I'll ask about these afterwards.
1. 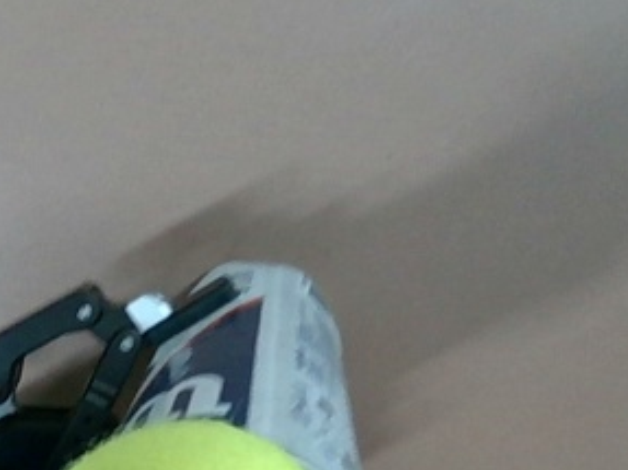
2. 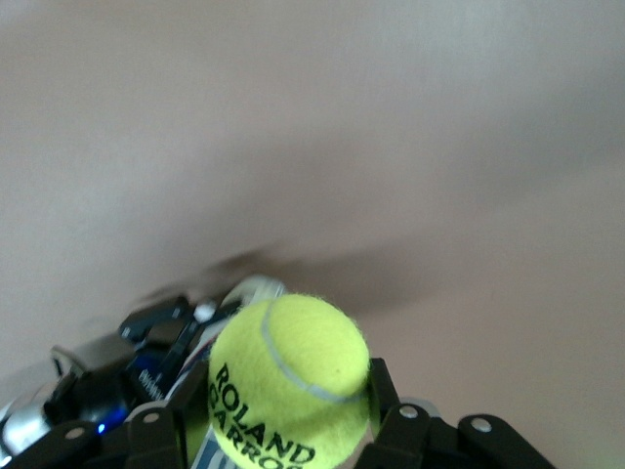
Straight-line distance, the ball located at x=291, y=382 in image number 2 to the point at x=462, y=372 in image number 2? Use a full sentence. In the real scene, the ball located at x=291, y=382 in image number 2 and the point at x=462, y=372 in image number 2 are separated by 14.6 inches, point to point.
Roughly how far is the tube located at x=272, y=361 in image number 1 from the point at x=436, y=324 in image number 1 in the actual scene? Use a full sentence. A straight line from the tube located at x=272, y=361 in image number 1 to the point at x=436, y=324 in image number 1 would be 6.8 inches long.
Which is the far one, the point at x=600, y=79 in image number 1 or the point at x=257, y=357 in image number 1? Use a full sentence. Between the point at x=257, y=357 in image number 1 and the point at x=600, y=79 in image number 1, the one that lies farther from the camera is the point at x=600, y=79 in image number 1.
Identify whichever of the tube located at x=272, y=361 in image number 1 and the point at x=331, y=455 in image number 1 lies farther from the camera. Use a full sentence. Ranking the tube located at x=272, y=361 in image number 1 and the point at x=331, y=455 in image number 1 by depth, the farther comes out as the tube located at x=272, y=361 in image number 1.
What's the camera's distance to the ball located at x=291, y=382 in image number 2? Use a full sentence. The camera sees the ball located at x=291, y=382 in image number 2 at a depth of 4.9 inches.
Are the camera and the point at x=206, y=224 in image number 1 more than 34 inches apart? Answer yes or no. No
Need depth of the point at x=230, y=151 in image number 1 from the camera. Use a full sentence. The camera sees the point at x=230, y=151 in image number 1 at a depth of 14.9 inches.
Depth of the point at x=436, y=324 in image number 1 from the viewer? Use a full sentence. The estimated depth of the point at x=436, y=324 in image number 1 from the camera is 15.6 inches.
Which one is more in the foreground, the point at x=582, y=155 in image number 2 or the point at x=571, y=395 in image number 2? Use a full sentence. Depth-wise, of the point at x=582, y=155 in image number 2 and the point at x=571, y=395 in image number 2, the nearer is the point at x=582, y=155 in image number 2.
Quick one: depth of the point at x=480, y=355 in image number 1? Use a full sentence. The image puts the point at x=480, y=355 in image number 1 at a depth of 15.8 inches.
